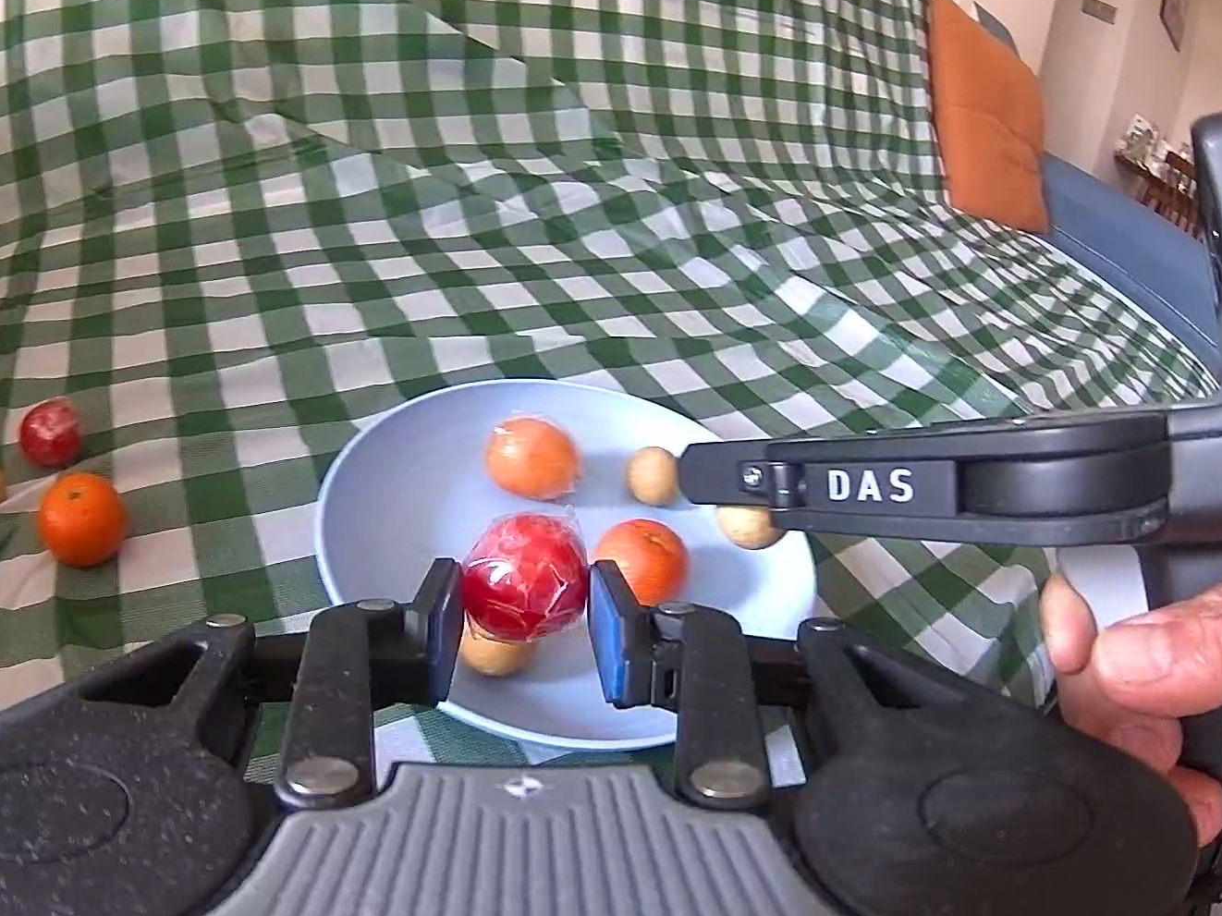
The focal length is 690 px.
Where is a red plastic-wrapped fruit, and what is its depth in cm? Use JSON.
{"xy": [524, 590], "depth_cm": 13.8}
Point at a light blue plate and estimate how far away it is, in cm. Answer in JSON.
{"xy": [381, 497], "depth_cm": 28.1}
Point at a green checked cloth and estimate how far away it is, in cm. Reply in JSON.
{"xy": [455, 211], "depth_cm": 54.6}
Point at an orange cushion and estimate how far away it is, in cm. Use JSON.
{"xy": [991, 118], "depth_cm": 98.1}
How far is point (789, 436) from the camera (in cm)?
38.4
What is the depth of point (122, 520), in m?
0.242
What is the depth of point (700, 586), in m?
0.278
